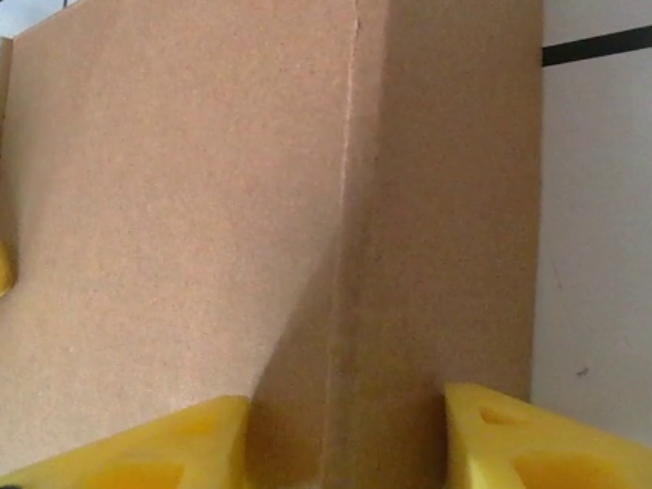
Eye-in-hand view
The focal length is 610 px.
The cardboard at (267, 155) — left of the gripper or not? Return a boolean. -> true
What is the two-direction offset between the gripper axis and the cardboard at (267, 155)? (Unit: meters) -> left 0.012 / up 0.035
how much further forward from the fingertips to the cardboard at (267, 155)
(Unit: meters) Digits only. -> 0.023
